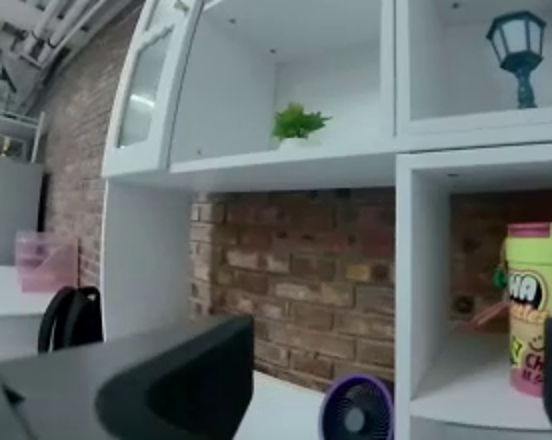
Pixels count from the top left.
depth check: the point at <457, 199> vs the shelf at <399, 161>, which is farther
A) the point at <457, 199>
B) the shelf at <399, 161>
A

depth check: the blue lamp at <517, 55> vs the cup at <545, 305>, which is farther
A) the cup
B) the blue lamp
B

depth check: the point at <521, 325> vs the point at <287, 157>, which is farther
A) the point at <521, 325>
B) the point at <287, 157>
B

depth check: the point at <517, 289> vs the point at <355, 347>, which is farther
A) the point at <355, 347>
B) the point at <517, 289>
A

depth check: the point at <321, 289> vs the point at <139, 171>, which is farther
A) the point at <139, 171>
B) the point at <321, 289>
B

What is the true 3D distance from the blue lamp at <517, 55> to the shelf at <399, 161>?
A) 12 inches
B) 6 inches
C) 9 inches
C

